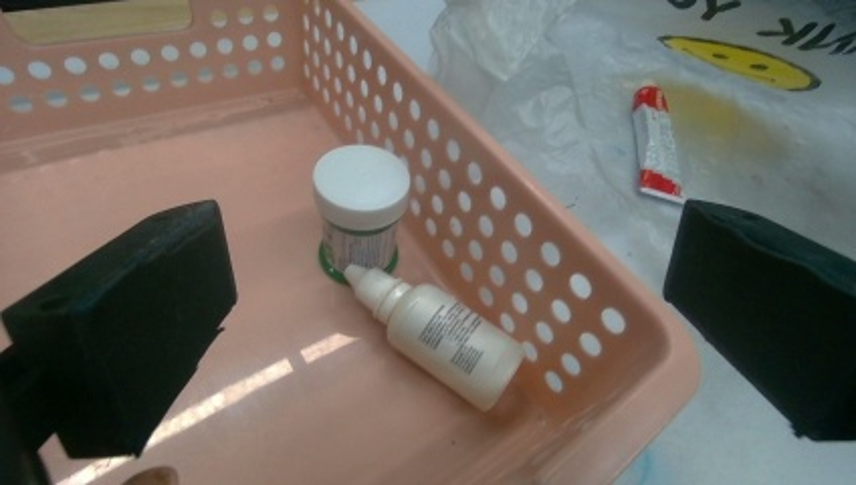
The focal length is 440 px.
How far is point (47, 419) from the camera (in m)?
0.051
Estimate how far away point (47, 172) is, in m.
0.225
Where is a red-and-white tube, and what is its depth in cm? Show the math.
Pixel: (657, 142)
Opposite edges: (637, 146), (675, 143)
Size in pixels = sqrt((675 - 637)^2 + (146 - 143)^2) = 38 px
Physical size ≈ 2.7 cm
Depth = focal length * physical size / size in pixels = 440 * 2.7 / 38 = 31.3 cm
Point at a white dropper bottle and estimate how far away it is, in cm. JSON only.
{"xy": [445, 338], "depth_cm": 16.8}
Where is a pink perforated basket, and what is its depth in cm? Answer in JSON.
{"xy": [152, 112], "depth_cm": 26.0}
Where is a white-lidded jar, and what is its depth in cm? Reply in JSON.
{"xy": [360, 199], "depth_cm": 17.4}
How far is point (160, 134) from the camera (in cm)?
25.5
